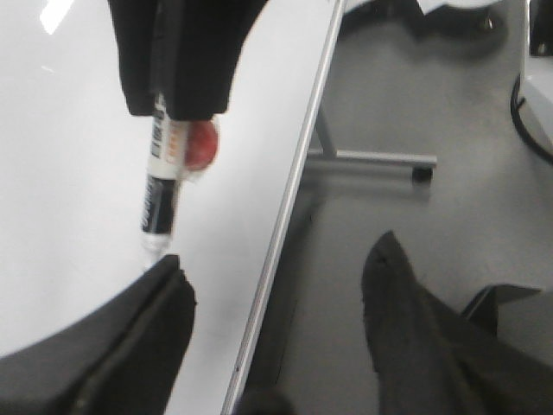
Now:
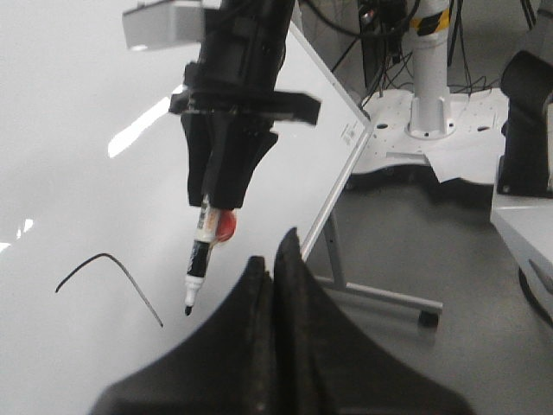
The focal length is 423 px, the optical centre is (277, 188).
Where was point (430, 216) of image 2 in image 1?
[416, 59]
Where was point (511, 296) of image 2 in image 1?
[505, 136]
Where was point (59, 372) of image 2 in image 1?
hidden
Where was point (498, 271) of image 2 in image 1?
[491, 111]
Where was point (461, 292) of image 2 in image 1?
[453, 139]
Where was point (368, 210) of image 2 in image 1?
[347, 63]
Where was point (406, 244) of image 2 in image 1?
[392, 96]
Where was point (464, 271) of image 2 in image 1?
[455, 116]
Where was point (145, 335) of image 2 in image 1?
hidden
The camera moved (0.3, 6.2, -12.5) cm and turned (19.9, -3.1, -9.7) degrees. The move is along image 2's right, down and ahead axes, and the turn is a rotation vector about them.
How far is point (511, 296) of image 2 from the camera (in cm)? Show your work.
In image 1: (505, 136)
Lens distortion: small
Corrected for the turn = (505, 136) rotated by (-19.9, 3.1, 9.7) degrees = (537, 330)
Shift in y = 330 − 296 = 34 px
Pixels from centre = 330 − 188 = 142 px
Depth = (focal length × move down − pixels from centre × move ahead) / shift = (423 × 6.2 − 142 × (-12.5)) / 34 = (2622.6 − (-1775)) / 34 = 4397.6 / 34 = 129.3 cm
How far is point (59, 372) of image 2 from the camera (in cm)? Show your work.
In image 1: hidden, so can't triangulate
Estimated depth ≈ 38.1 cm
